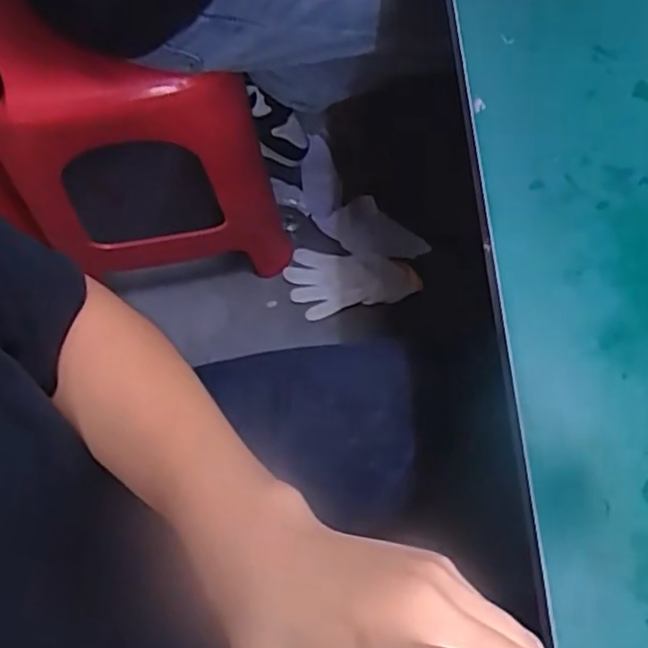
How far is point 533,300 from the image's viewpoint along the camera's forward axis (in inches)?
13.09

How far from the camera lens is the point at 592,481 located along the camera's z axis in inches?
12.23

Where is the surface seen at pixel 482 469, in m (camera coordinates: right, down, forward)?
(0.117, 0.106, 0.508)

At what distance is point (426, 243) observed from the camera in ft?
3.636

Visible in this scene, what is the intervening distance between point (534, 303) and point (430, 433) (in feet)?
0.723

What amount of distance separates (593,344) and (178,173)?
0.655 m

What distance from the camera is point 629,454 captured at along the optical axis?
12.34 inches

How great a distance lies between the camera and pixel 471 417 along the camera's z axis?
0.525 m

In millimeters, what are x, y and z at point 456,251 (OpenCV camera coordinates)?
(205, -113, 1045)

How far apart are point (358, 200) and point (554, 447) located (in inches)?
34.05

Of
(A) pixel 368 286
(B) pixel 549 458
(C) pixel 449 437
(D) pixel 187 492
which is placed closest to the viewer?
(D) pixel 187 492

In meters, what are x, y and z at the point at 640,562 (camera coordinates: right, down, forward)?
(0.138, 0.103, 0.301)

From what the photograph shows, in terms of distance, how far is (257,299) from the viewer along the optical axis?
1.081 m

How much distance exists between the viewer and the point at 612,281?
1.114 feet

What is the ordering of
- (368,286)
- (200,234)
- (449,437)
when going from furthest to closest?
(368,286) → (200,234) → (449,437)

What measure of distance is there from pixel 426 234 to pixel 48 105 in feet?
2.116

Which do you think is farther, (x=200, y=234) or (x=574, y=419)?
(x=200, y=234)

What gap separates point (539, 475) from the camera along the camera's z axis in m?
0.312

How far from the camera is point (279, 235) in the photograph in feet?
3.421

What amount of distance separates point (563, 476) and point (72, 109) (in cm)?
58.9

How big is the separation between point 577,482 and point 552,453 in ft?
0.054

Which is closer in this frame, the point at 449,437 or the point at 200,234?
the point at 449,437

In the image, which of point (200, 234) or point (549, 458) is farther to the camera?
point (200, 234)
